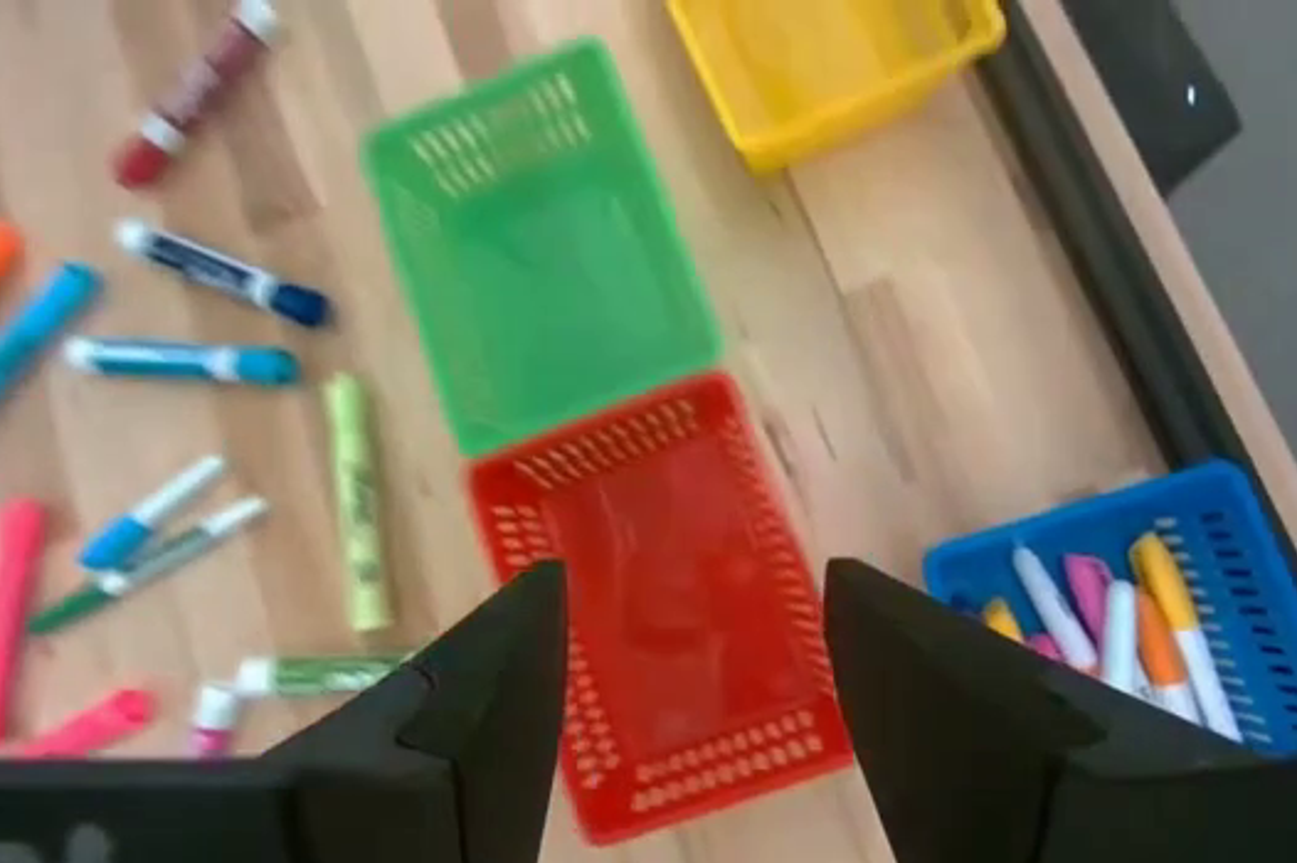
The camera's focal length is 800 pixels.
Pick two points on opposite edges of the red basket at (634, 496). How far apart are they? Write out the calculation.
Real size ~ 15.2 cm
Opposite edges: (599, 414), (729, 802)
Size in pixels = sqrt((729 - 599)**2 + (802 - 414)**2) = 409 px
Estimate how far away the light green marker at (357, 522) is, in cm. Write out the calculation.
Real size ~ 11.9 cm
Opposite edges: (339, 375), (371, 630)
Size in pixels = sqrt((371 - 339)**2 + (630 - 375)**2) = 257 px
Distance = focal length * real size / size in pixels = 800 * 11.9 / 257 = 37.0 cm
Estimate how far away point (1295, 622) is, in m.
0.27
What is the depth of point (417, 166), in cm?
36.3
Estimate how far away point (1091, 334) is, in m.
0.34
